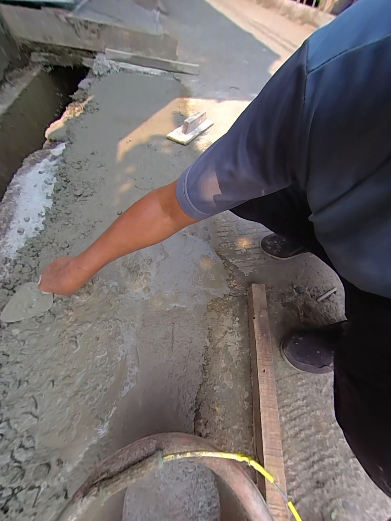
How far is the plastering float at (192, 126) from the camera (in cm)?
102.3
